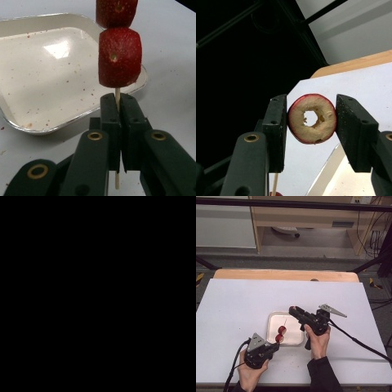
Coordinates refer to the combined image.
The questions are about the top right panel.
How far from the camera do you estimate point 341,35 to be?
5.155 feet

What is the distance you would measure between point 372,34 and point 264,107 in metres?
1.038

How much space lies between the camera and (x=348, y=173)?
0.229 metres

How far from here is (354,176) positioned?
0.220 m

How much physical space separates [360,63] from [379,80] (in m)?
0.156

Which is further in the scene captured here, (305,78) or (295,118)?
(305,78)

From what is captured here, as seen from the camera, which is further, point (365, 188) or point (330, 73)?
point (330, 73)

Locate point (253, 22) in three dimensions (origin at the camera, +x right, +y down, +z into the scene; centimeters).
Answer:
(-29.3, -55.1, 129.2)

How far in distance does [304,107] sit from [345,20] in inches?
62.77

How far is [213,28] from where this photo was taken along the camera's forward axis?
1147mm

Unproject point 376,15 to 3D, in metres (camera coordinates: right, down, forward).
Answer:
(0.623, -0.616, 1.314)

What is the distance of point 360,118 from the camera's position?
0.236 feet

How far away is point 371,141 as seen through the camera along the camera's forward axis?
0.071 meters

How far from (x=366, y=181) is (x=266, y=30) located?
52.46 inches

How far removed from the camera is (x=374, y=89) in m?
0.335

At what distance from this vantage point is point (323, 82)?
1.640 feet

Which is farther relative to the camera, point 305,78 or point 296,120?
point 305,78
